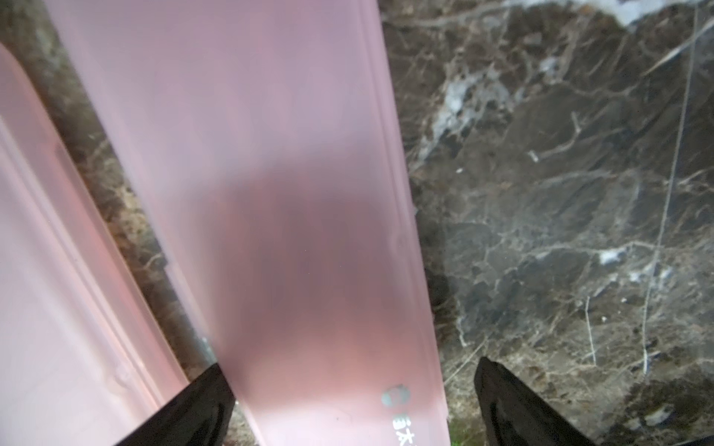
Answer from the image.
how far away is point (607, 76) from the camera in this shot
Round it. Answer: 8 centimeters
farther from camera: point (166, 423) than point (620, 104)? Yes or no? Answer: no
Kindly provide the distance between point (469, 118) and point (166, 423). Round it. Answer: 12 centimeters
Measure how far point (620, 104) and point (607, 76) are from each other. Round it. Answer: 1 centimeter
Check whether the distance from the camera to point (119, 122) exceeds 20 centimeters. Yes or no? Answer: no
